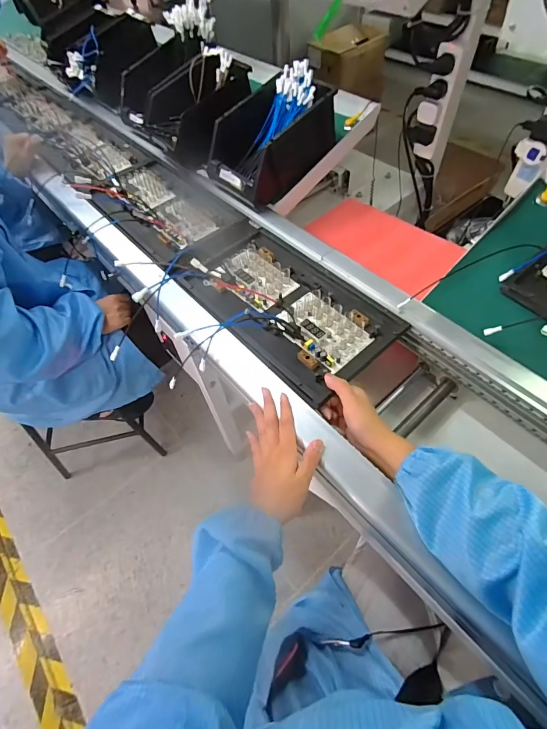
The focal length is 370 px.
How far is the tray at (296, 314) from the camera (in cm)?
58.6
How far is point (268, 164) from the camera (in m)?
0.668
